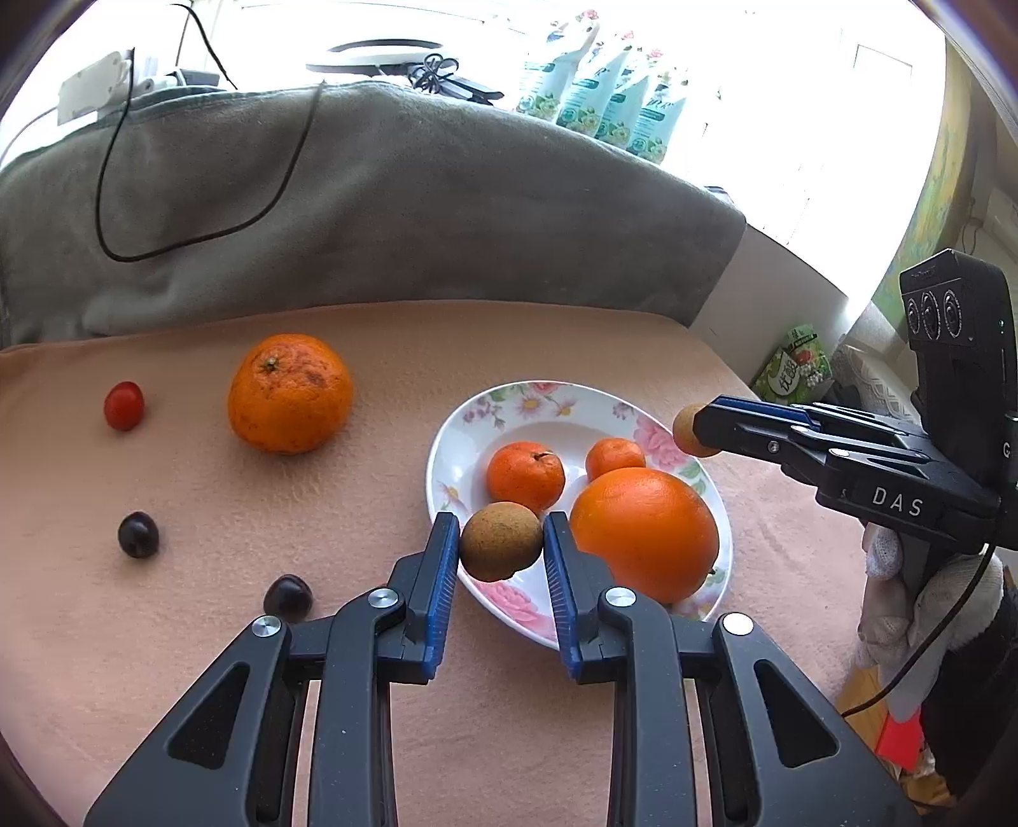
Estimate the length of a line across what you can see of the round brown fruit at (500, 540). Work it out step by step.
Physical span ~ 2.4 cm
Endpoints: (498, 502), (503, 580)
Apparent span = sqrt((503 - 498)**2 + (580 - 502)**2) = 78 px
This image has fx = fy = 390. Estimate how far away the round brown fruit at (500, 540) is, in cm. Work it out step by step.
Depth = focal length * physical span / apparent span = 390 * 2.4 / 78 = 12.0 cm
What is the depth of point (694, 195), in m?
0.338
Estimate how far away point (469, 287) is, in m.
0.333
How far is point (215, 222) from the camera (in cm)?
19.3
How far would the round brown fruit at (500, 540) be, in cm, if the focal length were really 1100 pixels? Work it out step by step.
Depth = focal length * physical span / apparent span = 1100 * 2.4 / 78 = 33.8 cm
